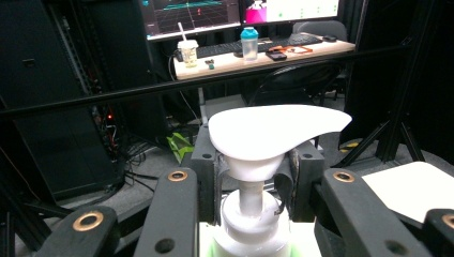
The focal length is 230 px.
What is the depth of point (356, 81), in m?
1.235
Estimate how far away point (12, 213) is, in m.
1.037
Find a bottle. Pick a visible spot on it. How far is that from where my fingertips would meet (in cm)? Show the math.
Where the fingertips would meet: at (246, 143), depth ≈ 11.4 cm
Bottle: at (250, 34), depth ≈ 112.9 cm
Ahead = object depth − fingertip depth = 112.9 − 11.4 = 101.5 cm
Right of the fingertips ≈ 10.3 cm
Down from the fingertips ≈ -46.4 cm
Total distance = √(ahead² + right² + down²) = √(101.5² + 10.3² + (-46.4)²) = 112.1 cm
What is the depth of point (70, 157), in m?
1.307
